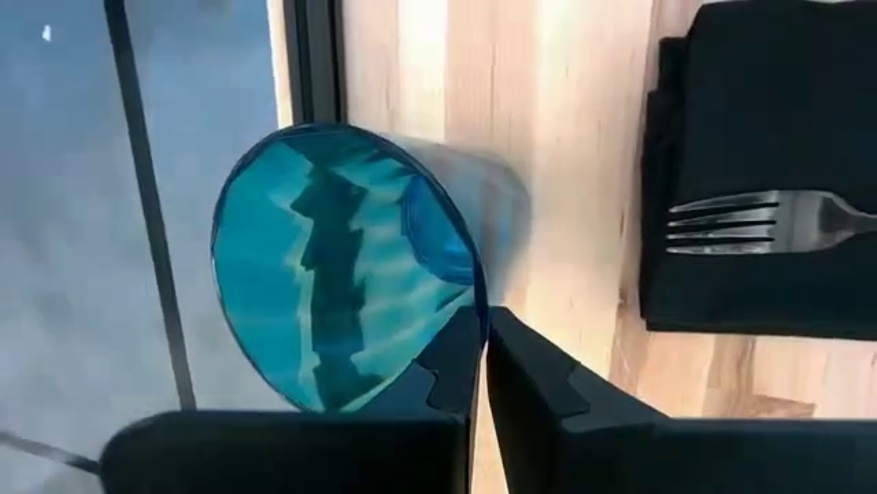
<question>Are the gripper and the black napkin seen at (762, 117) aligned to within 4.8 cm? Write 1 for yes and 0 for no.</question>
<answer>0</answer>
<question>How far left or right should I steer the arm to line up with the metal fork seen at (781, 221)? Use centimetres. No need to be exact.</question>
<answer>Right 12 cm.</answer>
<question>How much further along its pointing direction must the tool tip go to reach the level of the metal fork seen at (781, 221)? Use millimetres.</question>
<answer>About 73 mm.</answer>
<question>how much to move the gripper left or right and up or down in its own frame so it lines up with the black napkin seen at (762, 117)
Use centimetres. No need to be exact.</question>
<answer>Right 11 cm / up 5 cm.</answer>
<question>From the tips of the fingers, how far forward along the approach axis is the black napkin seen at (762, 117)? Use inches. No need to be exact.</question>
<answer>About 3 in.</answer>
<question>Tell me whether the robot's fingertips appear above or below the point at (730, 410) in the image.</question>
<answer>Above.</answer>
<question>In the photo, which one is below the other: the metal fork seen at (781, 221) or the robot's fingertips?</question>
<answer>The robot's fingertips.</answer>
